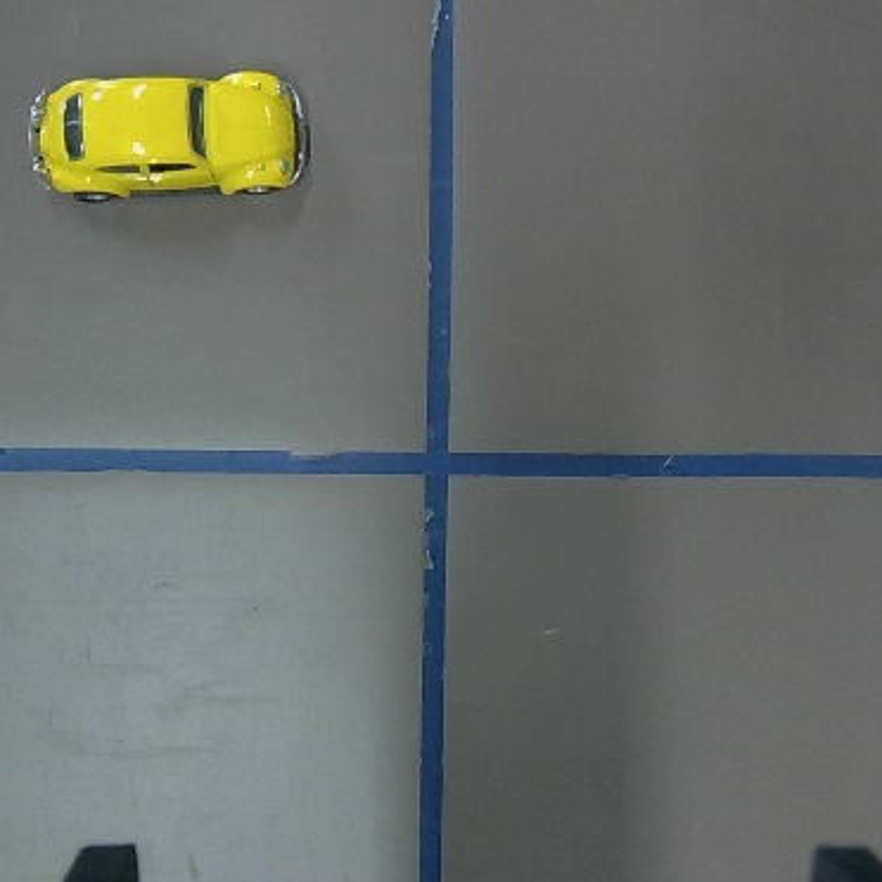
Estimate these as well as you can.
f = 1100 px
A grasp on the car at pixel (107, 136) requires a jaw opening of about 4.6 cm.
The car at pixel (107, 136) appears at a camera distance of 44.0 cm.
